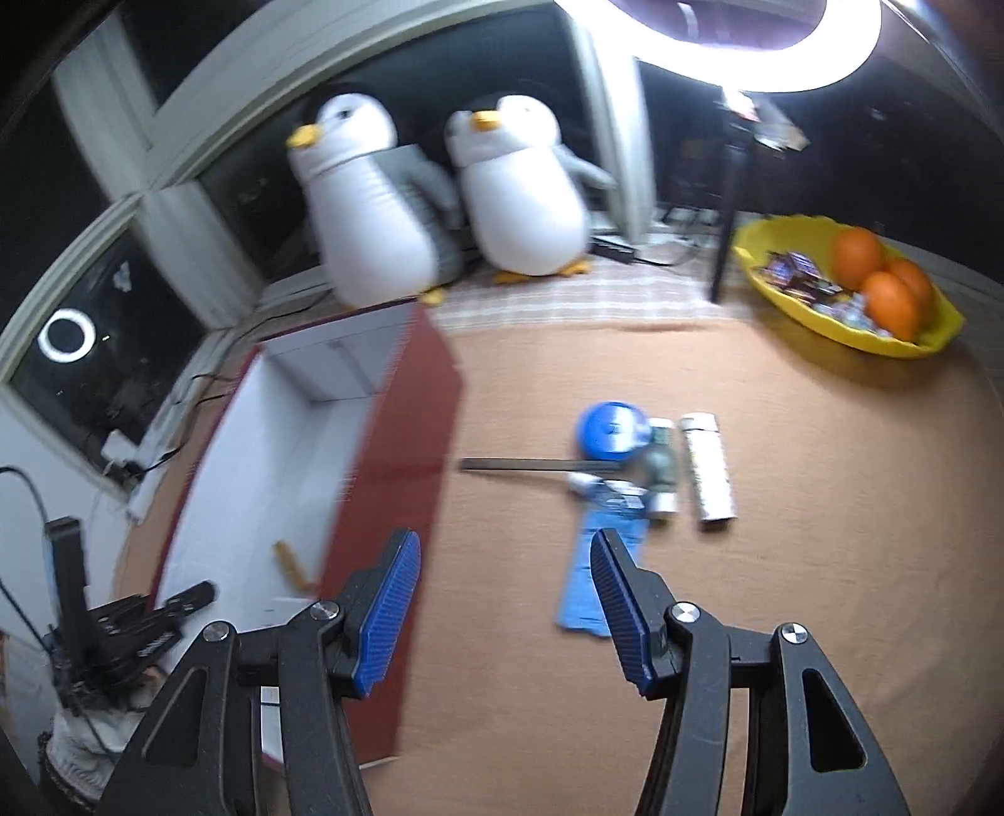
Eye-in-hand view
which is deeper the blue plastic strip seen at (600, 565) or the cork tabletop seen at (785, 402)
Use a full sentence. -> Of the blue plastic strip seen at (600, 565) and the cork tabletop seen at (785, 402), the one sitting further away is the cork tabletop.
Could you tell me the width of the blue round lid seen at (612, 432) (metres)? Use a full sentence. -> The true width of the blue round lid seen at (612, 432) is 0.05m.
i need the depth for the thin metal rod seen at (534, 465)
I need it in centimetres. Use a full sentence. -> Seen from the camera, the thin metal rod seen at (534, 465) lies at a depth of 28cm.
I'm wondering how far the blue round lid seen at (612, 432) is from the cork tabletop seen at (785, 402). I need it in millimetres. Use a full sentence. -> A straight line from the cork tabletop seen at (785, 402) to the blue round lid seen at (612, 432) would be 151mm long.
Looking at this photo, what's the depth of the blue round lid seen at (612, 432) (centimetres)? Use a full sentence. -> In this image, the depth of the blue round lid seen at (612, 432) is roughly 26cm.
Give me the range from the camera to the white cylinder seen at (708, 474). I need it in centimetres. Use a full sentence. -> Relative to the camera, the white cylinder seen at (708, 474) sits at a depth of 23cm.
